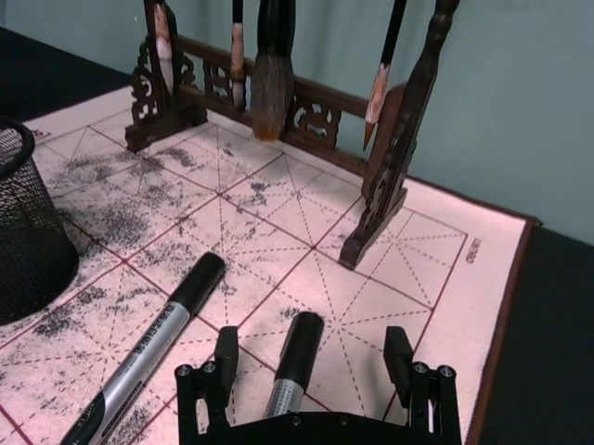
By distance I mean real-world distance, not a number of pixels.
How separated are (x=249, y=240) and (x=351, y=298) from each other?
92 mm

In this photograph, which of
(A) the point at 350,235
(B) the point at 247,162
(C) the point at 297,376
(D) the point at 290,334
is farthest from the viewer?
(B) the point at 247,162

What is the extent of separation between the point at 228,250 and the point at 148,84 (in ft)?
0.657

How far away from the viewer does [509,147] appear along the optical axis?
0.327m

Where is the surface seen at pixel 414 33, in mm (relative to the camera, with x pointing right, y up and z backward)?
(106, 168, -321)

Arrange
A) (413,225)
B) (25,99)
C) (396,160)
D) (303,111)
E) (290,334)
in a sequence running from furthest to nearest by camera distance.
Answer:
(25,99), (413,225), (303,111), (396,160), (290,334)

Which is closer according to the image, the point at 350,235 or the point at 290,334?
the point at 290,334

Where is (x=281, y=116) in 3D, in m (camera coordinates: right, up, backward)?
(-0.010, 0.081, -0.279)

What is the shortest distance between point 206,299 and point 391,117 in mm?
174

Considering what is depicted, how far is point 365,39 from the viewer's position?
344 millimetres

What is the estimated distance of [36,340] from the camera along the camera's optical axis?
0.703 feet

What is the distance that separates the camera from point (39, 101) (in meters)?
0.436

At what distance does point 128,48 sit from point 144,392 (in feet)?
1.581

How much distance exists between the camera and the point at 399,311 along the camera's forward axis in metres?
0.251

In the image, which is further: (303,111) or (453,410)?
(303,111)

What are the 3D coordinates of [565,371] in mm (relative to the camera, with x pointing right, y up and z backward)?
(169, -93, -226)

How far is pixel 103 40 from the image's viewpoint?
1.717 ft

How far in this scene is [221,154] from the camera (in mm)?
380

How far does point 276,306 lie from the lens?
247 mm

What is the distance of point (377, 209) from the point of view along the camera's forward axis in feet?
0.895

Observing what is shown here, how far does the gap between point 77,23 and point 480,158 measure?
580mm

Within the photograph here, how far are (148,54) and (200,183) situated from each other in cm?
12.9

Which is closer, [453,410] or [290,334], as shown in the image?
[453,410]
